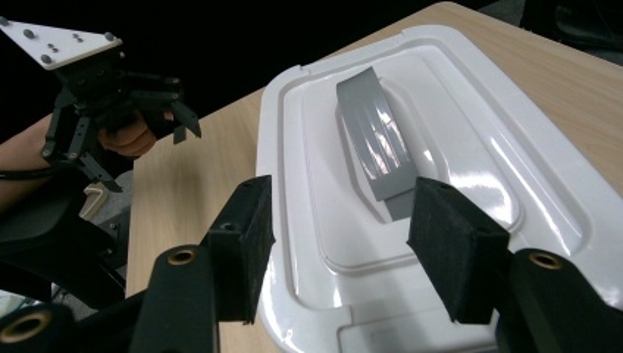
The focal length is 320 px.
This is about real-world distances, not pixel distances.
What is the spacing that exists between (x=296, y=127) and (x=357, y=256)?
0.397 ft

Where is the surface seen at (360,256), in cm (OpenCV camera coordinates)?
(2.4, 3.8, 15.2)

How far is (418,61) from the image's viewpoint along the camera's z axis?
0.826 feet

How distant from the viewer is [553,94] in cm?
35.3

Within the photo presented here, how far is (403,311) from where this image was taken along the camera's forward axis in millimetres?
134

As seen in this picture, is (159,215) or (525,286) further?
(159,215)

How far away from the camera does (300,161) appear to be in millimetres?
215

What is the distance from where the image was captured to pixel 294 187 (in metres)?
0.202

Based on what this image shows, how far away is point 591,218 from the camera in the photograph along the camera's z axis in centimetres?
13.2

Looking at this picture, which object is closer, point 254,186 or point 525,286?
point 525,286

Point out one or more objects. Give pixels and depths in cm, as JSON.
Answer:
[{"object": "lid", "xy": [470, 133], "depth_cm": 19.2}, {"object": "handle", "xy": [375, 138], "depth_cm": 17.6}]

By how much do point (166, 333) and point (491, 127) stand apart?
0.197m

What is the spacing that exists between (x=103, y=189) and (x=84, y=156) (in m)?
1.687

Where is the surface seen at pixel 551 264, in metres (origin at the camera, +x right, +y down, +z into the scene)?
(0.050, 0.018, 0.066)

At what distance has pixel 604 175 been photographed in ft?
0.910

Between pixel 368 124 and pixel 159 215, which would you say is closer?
pixel 368 124

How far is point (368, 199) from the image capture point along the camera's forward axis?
0.580 feet

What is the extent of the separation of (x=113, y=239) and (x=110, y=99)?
1.305 m
